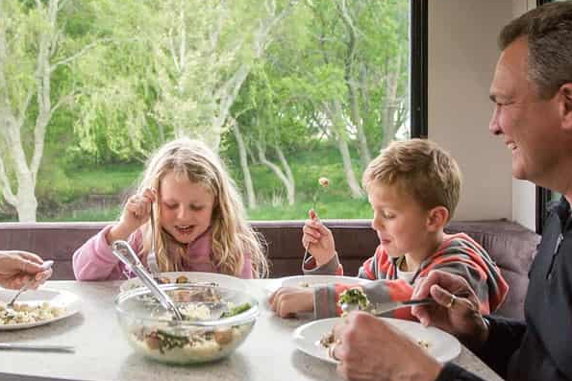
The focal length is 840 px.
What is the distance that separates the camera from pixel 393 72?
3.66m

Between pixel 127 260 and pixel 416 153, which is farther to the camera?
pixel 416 153

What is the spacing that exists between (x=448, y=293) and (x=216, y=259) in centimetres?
94

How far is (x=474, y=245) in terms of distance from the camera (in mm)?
2257

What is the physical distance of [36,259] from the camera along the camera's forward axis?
2.09 metres

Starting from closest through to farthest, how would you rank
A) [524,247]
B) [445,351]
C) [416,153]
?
[445,351]
[416,153]
[524,247]

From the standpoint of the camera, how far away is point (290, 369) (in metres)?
1.52

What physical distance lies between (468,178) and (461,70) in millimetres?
457

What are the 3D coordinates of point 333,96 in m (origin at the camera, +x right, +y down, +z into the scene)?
(0.20, -0.41, 3.65)

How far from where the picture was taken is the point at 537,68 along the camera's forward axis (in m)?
1.67

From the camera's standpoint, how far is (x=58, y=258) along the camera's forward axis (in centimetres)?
318

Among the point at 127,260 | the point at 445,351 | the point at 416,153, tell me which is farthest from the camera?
the point at 416,153

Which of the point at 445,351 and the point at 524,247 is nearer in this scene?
the point at 445,351

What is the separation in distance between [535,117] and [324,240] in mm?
812

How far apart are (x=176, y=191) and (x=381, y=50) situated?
4.90 ft

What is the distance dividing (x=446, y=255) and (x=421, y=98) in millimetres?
1638

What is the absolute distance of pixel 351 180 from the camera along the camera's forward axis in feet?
12.2

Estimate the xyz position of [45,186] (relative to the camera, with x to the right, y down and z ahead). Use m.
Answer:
(-1.04, -0.01, 3.58)

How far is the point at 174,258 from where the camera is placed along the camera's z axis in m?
2.48

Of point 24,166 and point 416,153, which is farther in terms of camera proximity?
point 24,166

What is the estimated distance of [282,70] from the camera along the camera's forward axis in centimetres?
359

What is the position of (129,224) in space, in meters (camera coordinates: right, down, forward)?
(-0.44, 0.10, 2.35)

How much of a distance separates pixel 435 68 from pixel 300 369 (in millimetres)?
2317
